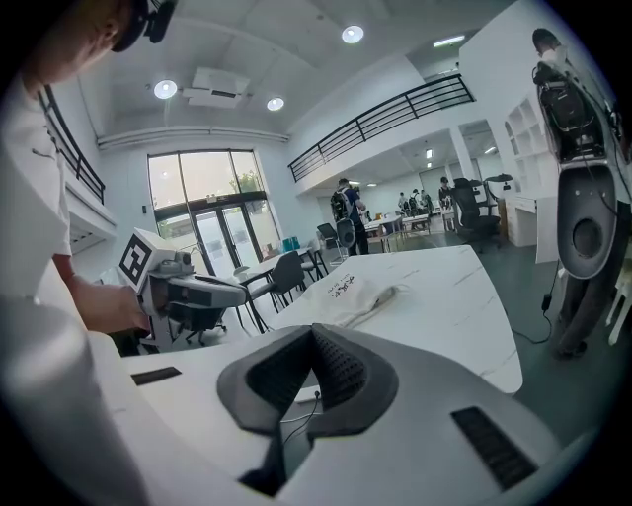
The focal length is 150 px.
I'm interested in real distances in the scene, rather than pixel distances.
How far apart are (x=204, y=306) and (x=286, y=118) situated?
21.407 ft

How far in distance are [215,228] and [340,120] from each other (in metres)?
5.058

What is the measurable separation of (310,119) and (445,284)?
628.2cm

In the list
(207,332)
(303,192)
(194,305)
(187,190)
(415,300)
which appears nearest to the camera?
(194,305)

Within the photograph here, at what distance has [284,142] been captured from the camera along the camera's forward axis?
18.050 feet

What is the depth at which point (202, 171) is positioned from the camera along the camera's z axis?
3.654 metres

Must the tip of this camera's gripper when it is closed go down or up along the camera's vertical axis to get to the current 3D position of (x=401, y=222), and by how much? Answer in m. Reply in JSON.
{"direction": "up", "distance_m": 0.600}

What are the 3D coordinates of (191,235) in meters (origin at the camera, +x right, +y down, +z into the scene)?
(-3.382, -0.402, 3.449)

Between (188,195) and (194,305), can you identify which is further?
(188,195)

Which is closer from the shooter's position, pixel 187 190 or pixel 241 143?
pixel 187 190

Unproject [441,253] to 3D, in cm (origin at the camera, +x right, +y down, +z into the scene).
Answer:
(61.0, 1.5, 58.3)

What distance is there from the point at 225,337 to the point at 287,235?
4.086 metres

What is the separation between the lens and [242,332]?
1.808m

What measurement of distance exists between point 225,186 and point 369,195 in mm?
5732

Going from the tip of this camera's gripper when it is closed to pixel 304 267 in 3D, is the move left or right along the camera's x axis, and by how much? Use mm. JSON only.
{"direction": "left", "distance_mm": 135}

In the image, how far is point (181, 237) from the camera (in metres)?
3.278

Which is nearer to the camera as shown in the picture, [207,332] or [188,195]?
[207,332]

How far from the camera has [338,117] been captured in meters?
3.760

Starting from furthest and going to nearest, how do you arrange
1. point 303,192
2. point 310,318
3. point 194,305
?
point 303,192 → point 310,318 → point 194,305

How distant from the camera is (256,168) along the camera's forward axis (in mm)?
4970

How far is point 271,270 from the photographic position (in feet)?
5.257

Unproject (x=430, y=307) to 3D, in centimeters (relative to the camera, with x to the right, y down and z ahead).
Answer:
(32.4, 16.0, 33.8)

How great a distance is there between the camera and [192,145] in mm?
3184

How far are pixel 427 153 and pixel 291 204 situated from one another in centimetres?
510.0

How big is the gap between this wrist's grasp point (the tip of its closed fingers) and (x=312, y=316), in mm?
434

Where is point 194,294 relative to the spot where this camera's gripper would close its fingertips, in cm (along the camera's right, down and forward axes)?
(-14.6, 0.3, 5.1)

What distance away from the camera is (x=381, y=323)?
0.363m
